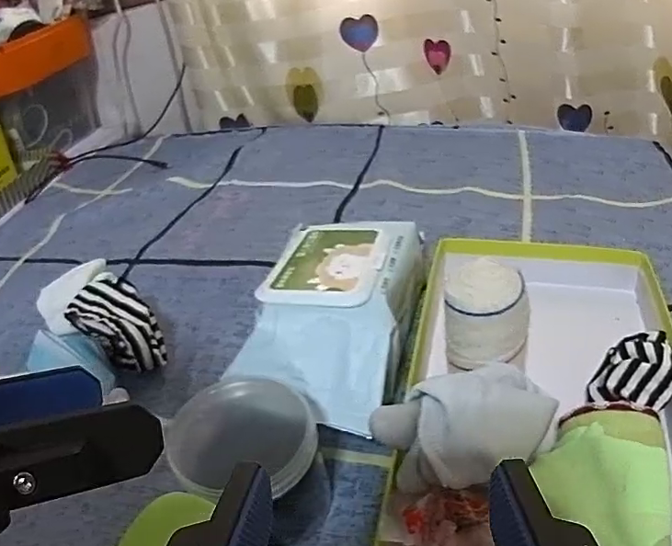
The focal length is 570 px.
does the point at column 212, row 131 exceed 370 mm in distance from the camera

yes

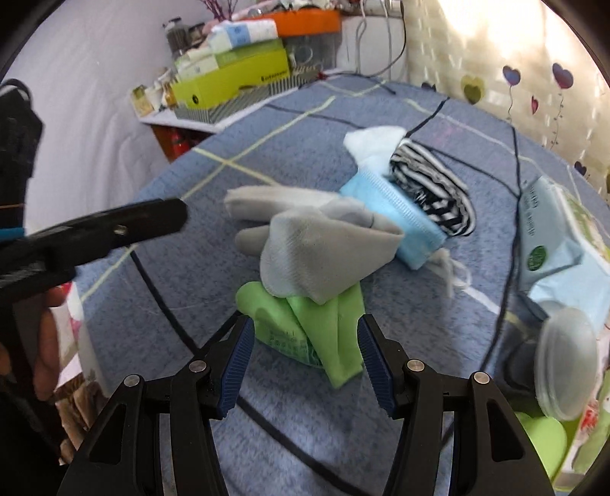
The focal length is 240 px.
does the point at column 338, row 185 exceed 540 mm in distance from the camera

no

